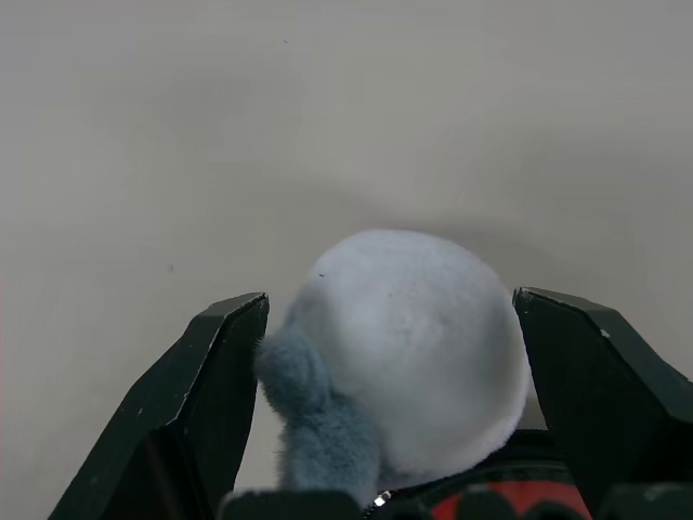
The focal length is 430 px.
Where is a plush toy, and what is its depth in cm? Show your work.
Location: (393, 371)
Opposite edges: (364, 231), (416, 483)
Apparent size = sqrt((416 - 364)^2 + (483 - 231)^2) = 257 px
Physical size: about 6.0 cm
Depth = focal length * physical size / apparent size = 430 * 6.0 / 257 = 10.0 cm
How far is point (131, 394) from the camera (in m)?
0.062
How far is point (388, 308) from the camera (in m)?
0.092
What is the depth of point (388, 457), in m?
0.090
